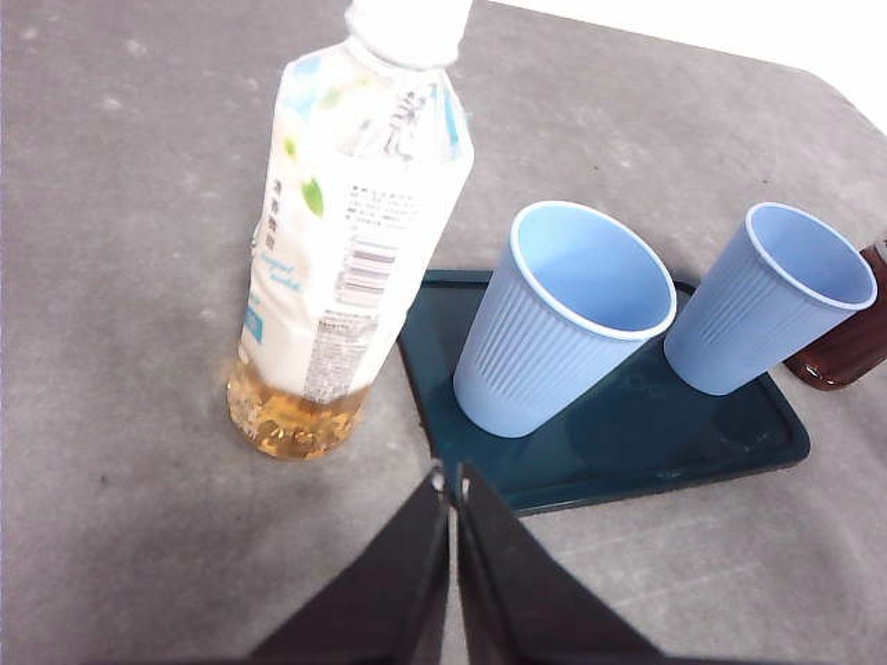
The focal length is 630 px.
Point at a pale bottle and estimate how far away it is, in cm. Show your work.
Pixel: (348, 236)
Edge pixels: (262, 210), (438, 240)
Size in the image = √((438 - 262)² + (240 - 210)²) = 179 px
Real size ≈ 6.1 cm
Depth = focal length × real size / size in the image = 630 × 6.1 / 179 = 21.5 cm
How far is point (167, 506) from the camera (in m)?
0.27
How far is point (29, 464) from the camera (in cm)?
25.8
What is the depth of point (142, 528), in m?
0.26
